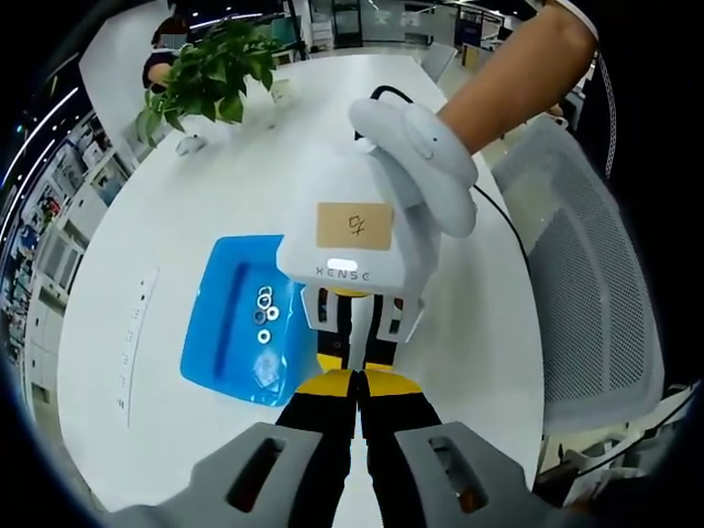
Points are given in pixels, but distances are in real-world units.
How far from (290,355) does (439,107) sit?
0.685 metres

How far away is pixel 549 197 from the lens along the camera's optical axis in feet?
0.932

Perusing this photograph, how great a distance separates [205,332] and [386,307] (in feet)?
0.654

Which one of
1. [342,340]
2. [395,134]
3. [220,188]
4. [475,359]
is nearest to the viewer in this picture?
[395,134]

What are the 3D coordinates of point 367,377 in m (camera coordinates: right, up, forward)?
(0.005, -0.053, 0.100)

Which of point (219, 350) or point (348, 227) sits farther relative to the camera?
point (219, 350)

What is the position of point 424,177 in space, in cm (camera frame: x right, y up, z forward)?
(2.1, 2.7, 6.7)

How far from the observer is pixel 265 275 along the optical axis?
272mm

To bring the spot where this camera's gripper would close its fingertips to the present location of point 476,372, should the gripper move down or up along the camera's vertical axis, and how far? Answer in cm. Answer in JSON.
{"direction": "down", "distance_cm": 5.4}

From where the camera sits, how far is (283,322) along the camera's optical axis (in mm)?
240

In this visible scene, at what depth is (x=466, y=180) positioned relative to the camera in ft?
0.215

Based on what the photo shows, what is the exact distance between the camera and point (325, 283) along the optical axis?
8.3cm

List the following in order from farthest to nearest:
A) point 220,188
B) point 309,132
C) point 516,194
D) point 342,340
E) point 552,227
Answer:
1. point 309,132
2. point 220,188
3. point 516,194
4. point 552,227
5. point 342,340

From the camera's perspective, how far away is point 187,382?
0.670 feet

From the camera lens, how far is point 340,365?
0.560ft

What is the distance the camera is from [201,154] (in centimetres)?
47.5

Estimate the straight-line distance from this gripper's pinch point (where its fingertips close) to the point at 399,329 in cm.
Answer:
5.1

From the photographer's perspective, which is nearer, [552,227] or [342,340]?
[342,340]

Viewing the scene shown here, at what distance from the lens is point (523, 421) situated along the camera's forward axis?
16.1 centimetres

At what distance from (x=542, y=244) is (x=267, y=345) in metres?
0.441

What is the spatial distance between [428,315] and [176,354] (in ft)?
1.059

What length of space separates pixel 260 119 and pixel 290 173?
0.348 m

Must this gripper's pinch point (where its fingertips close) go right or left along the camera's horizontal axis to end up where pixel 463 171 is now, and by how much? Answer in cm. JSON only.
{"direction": "right", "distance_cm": 3.0}

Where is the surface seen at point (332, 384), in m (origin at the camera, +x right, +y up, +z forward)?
(-0.010, -0.051, 0.089)

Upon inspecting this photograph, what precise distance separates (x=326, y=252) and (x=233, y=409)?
0.235 meters

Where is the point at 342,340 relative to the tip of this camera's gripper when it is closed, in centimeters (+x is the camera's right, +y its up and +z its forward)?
(-1.4, 0.2, 5.2)

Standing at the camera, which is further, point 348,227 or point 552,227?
point 552,227
